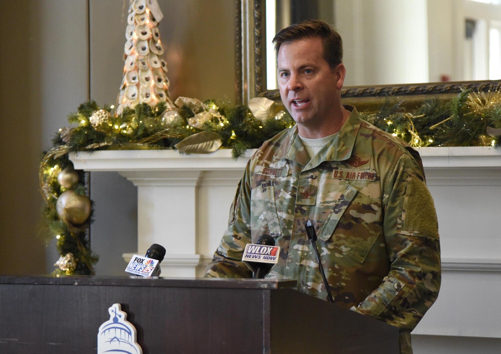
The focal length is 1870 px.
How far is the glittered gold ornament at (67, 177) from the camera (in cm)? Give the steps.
Edges: (59, 184), (76, 171)
Physical size ≈ 6.9 cm
Size in the image = √((76 − 59)² + (184 − 171)²) = 21 px
Depth = focal length × physical size / size in the image = 1870 × 6.9 / 21 = 614.4 cm
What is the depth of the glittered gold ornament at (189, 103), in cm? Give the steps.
Edges: (177, 98), (204, 109)
Physical size ≈ 9.5 cm
Size in the image = √((204 − 177)² + (109 − 98)²) = 29 px
Depth = focal length × physical size / size in the image = 1870 × 9.5 / 29 = 612.6 cm
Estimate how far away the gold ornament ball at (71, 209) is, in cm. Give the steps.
Edges: (56, 207), (90, 207)
Physical size ≈ 11.0 cm
Size in the image = 90 − 56 = 34 px
Depth = focal length × physical size / size in the image = 1870 × 11.0 / 34 = 605.0 cm
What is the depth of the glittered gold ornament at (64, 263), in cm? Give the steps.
Edges: (59, 257), (76, 267)
Physical size ≈ 6.2 cm
Size in the image = √((76 − 59)² + (267 − 257)²) = 20 px
Depth = focal length × physical size / size in the image = 1870 × 6.2 / 20 = 579.7 cm
